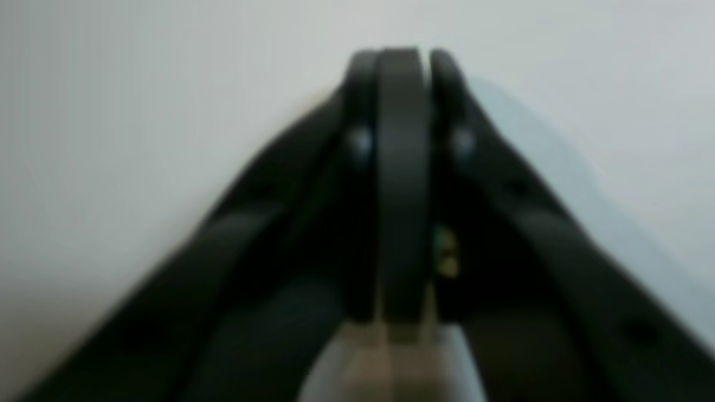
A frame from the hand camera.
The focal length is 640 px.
Now determine: pixel (70, 255) or pixel (610, 58), which is farther from the camera?
Answer: pixel (70, 255)
Of pixel (523, 75) and pixel (7, 277), which lies nearer to the camera?
Answer: pixel (523, 75)
Does pixel (212, 293) appear closer to the camera than pixel (586, 13) in this picture? Yes or no?
Answer: yes
0.2 m: is pixel (406, 202) farther than that from the camera? Yes or no?
Answer: no
